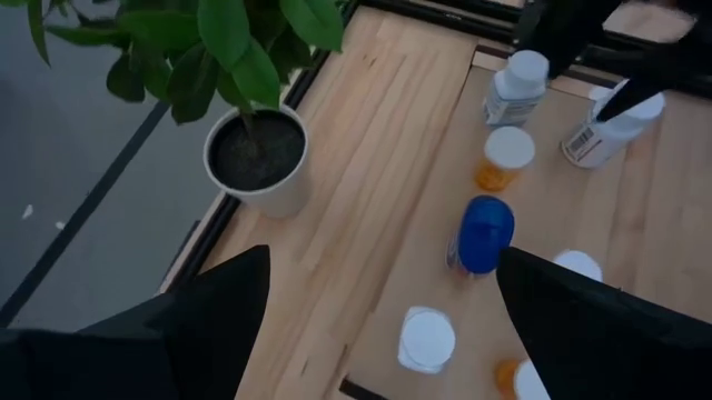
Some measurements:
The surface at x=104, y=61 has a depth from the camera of 1.82 meters.
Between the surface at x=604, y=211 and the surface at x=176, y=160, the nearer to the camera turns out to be the surface at x=604, y=211.
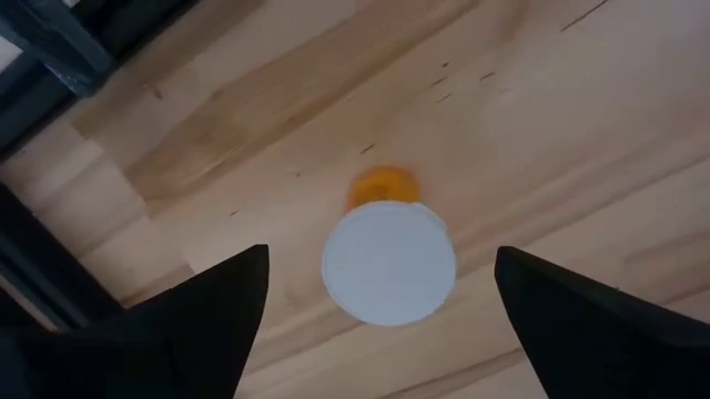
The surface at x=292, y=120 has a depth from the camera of 0.17 meters.
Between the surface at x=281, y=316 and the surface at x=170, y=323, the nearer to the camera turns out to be the surface at x=170, y=323.
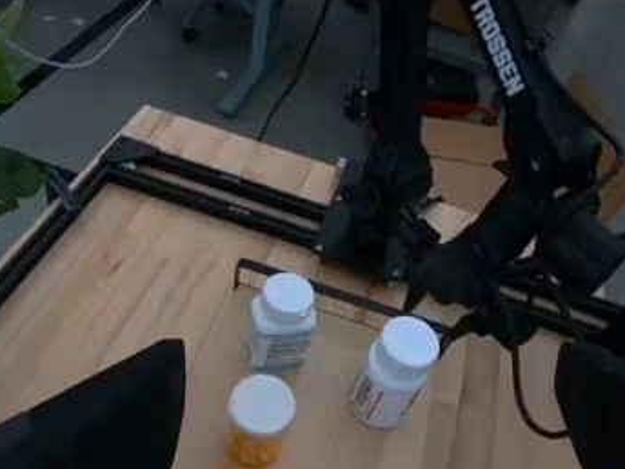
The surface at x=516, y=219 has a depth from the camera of 0.56 meters.
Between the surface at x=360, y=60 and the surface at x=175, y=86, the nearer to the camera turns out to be the surface at x=175, y=86.
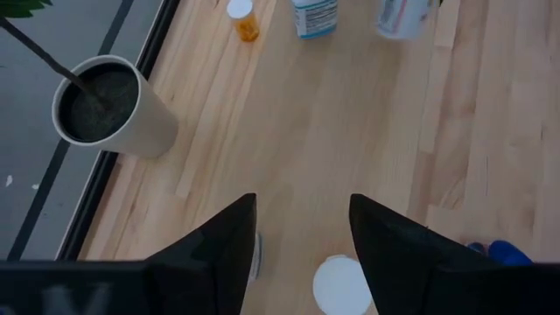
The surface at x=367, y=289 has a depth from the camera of 0.21 meters.
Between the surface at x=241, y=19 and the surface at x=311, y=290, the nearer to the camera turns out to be the surface at x=311, y=290.
